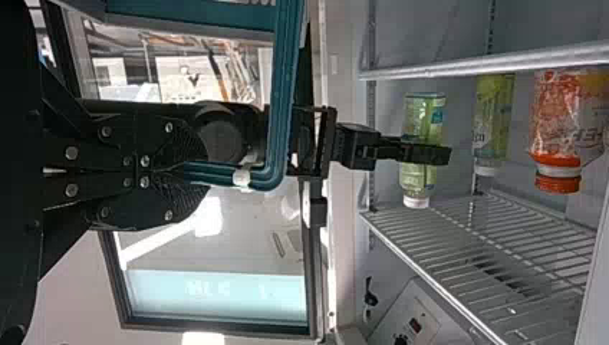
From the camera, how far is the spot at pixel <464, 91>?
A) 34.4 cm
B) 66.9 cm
B) 66.9 cm

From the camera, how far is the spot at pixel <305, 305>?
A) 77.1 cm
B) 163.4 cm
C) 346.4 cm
A) 77.1 cm

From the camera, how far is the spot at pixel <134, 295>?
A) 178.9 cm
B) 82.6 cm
B) 82.6 cm

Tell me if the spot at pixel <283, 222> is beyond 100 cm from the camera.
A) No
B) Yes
A) No

